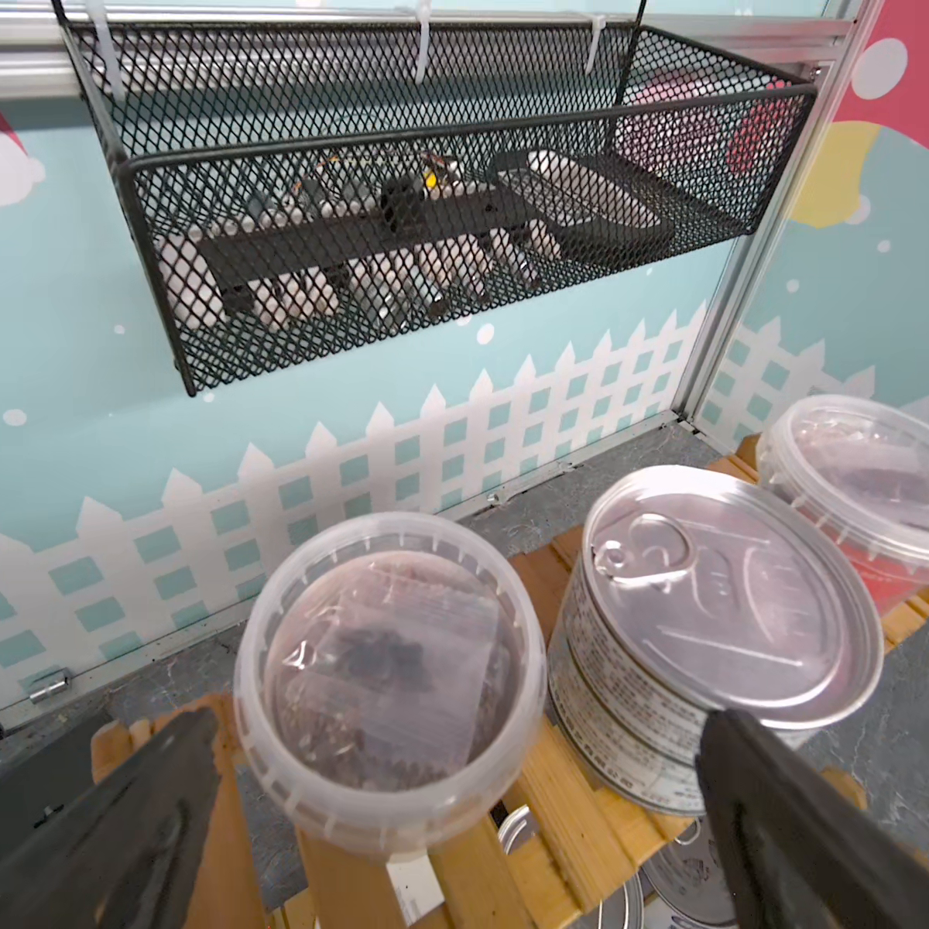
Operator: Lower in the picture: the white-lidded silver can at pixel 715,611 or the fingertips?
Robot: The fingertips.
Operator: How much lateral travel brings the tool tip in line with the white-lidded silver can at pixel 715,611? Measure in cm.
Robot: Right: 6.7 cm.
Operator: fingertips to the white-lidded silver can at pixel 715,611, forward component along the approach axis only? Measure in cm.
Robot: 3.8 cm.
